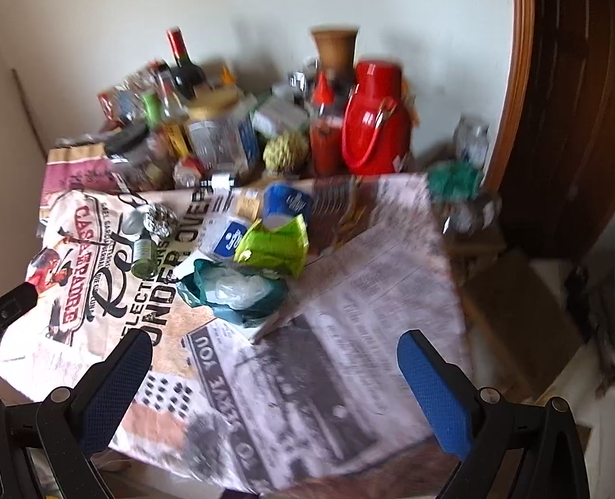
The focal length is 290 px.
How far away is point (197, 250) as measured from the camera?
15.84 inches

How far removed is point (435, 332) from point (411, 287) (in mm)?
63

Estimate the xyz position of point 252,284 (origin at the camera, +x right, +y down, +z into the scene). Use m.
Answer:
(-0.052, 0.033, 0.274)

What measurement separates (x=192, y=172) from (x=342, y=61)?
32.2 cm

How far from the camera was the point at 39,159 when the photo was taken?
68.3cm

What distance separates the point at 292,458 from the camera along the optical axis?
224 millimetres

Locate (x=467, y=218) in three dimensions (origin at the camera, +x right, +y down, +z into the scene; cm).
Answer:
(39.9, -7.7, 64.2)

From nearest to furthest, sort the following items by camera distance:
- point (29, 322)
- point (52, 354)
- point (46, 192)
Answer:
point (52, 354)
point (29, 322)
point (46, 192)

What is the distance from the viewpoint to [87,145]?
0.50 meters

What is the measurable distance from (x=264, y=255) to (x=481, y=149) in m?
0.65

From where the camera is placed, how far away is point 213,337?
0.31 m

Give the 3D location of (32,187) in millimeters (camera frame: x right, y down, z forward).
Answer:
(-964, -230, 670)

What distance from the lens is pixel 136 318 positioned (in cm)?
33.5

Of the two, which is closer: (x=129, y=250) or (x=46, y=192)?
(x=129, y=250)

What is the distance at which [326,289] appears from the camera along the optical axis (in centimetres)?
34.3

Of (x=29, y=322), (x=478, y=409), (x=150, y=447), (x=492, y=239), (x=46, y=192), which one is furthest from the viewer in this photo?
(x=492, y=239)

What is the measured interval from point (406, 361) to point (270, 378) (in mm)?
209

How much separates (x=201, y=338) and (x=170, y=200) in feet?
0.90

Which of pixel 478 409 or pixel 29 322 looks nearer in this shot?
pixel 478 409

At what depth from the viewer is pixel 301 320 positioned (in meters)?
0.32

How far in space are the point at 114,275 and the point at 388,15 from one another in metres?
0.76

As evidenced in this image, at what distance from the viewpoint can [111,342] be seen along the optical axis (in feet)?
1.03
